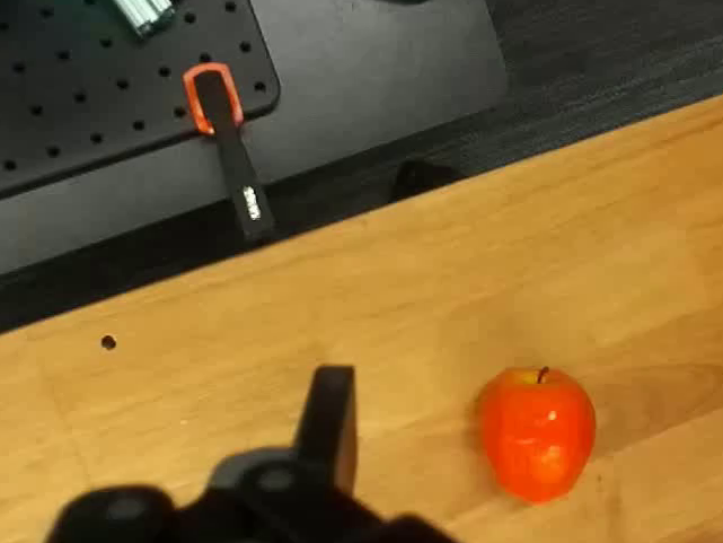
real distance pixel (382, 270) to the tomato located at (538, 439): 14.9 cm.
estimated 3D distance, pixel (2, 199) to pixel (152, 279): 9.6 cm.
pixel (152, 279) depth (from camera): 54.1 cm.
